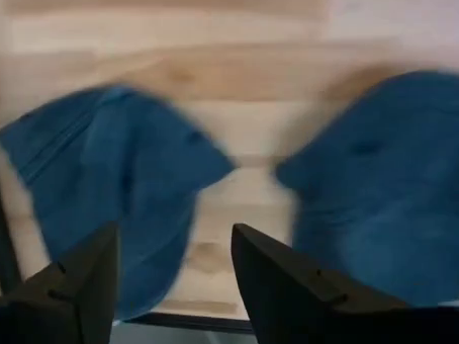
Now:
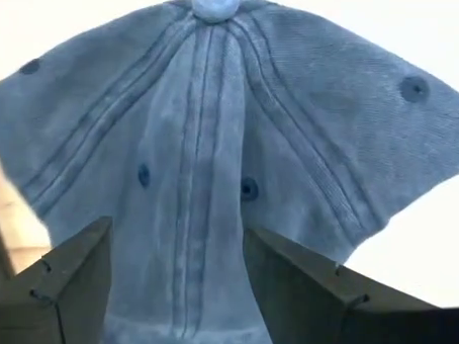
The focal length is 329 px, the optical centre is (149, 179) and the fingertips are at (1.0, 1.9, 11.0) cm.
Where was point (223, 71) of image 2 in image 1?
[117, 124]
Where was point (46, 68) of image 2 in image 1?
[32, 117]
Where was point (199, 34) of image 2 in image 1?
[105, 107]
